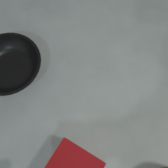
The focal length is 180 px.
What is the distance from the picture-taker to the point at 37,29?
9.38 inches

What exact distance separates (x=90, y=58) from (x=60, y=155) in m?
0.117

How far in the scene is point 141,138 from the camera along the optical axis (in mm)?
182

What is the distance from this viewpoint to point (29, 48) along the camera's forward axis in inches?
8.49

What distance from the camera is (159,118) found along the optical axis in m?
0.188

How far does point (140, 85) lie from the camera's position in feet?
0.667

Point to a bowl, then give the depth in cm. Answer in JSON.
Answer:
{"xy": [5, 64], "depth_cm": 21.8}

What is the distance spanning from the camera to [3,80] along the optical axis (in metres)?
0.210

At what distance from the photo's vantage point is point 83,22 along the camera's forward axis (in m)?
0.238

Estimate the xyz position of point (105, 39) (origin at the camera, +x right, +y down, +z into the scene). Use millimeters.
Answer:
(26, -54, 228)

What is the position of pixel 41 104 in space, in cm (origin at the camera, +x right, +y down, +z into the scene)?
(-4.7, 2.2, 20.2)

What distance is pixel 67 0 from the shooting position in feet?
0.829
